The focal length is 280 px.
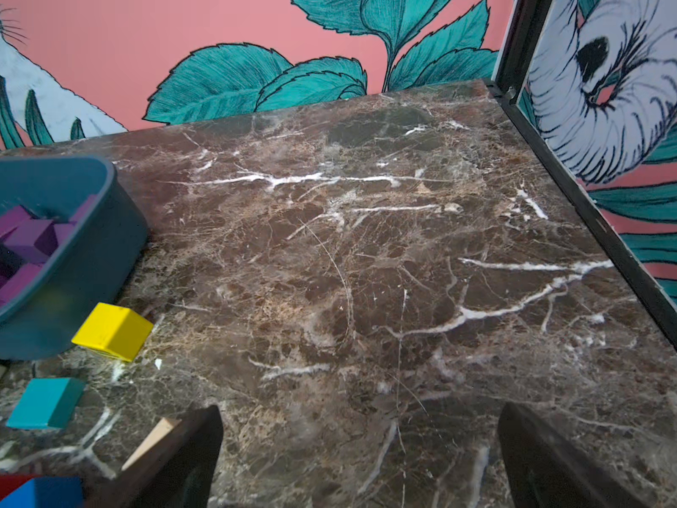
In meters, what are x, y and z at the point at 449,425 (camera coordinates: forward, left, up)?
(0.171, -0.069, -0.099)

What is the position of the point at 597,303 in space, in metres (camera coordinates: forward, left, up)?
(0.198, -0.192, -0.034)

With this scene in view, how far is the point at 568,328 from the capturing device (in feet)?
0.628

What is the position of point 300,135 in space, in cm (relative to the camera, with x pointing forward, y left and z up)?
(36.7, 4.7, 13.8)

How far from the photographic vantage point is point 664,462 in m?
0.145

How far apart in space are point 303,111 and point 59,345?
339mm

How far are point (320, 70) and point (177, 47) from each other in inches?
7.35

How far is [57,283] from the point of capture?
8.05 inches

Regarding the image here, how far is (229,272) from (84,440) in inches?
5.48

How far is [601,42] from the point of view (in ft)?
0.925

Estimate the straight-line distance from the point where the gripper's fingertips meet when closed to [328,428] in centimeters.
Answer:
10.1

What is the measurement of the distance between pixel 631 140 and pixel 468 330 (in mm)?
248

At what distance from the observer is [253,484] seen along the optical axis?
17.0cm

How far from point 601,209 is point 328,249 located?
305mm

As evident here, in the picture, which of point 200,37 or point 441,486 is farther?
point 200,37

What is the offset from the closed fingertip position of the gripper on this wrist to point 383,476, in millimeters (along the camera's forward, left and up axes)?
(68, -20, -68)

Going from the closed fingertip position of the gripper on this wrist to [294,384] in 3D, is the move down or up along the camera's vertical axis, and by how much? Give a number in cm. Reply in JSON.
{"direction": "down", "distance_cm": 3.2}

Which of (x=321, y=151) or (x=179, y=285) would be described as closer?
(x=179, y=285)

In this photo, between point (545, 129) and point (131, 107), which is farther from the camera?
point (131, 107)

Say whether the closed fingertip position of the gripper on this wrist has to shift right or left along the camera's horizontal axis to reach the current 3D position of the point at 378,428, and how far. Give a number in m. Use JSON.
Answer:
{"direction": "right", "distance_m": 0.019}

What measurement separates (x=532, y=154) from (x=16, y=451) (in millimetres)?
484

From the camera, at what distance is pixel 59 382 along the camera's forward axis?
208 mm

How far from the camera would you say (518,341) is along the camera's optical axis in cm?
19.2

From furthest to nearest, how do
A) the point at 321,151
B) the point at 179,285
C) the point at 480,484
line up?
1. the point at 321,151
2. the point at 179,285
3. the point at 480,484

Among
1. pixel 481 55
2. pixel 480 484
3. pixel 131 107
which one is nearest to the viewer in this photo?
pixel 480 484

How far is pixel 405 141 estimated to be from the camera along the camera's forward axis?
334 mm

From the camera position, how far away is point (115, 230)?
24.8 cm
